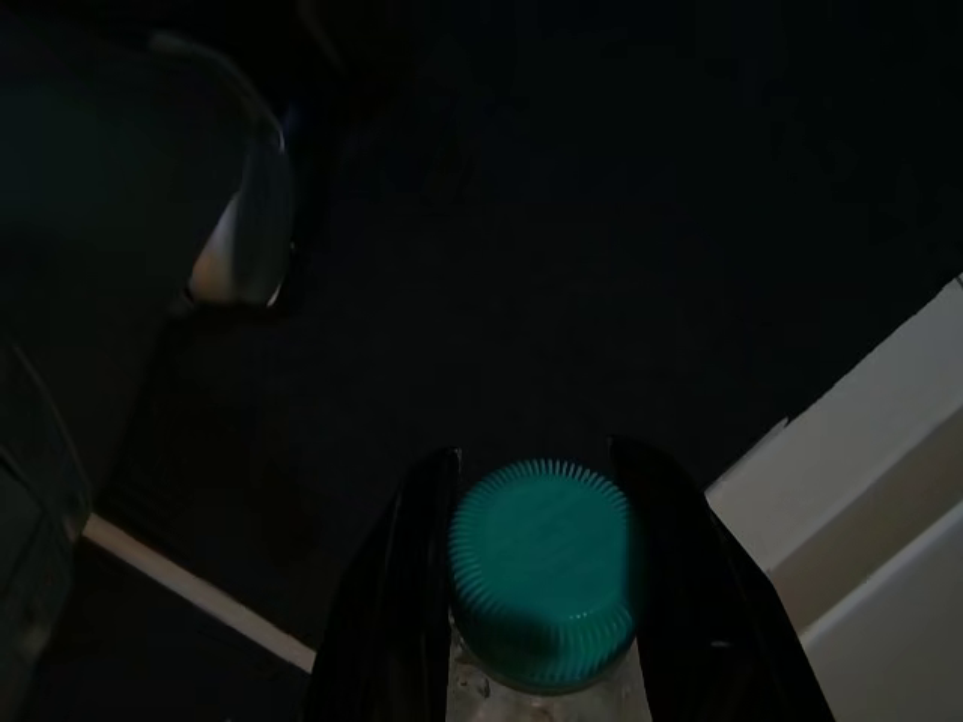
### Determine the physical width of the ribbed teal screw cap. (Unit: mm)
Approximately 25 mm

